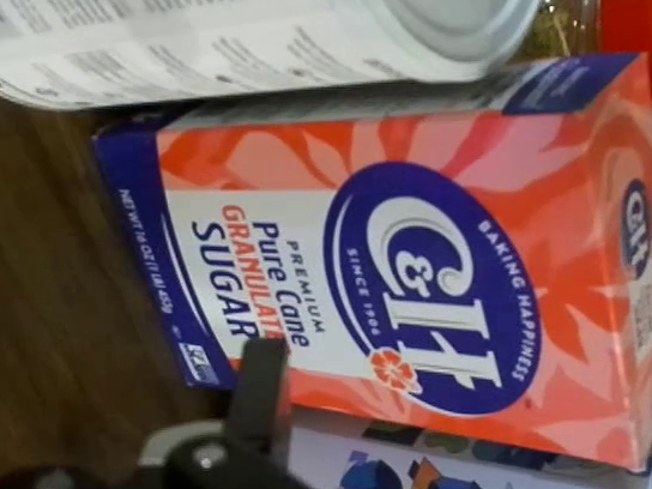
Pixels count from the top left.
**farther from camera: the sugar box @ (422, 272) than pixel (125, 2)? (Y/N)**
Y

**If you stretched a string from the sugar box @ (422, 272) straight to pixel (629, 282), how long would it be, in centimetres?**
around 5.1 cm

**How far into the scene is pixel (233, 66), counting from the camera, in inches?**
around 8.0 in

